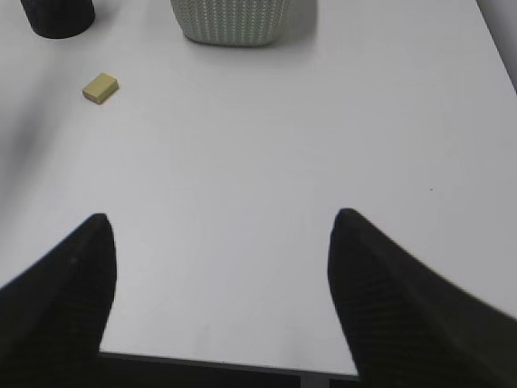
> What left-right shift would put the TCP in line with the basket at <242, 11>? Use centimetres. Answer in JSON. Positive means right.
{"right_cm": 2.6}
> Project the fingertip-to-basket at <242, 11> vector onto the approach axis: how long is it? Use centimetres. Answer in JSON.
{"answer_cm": 39.0}
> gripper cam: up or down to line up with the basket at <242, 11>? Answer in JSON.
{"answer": "up"}
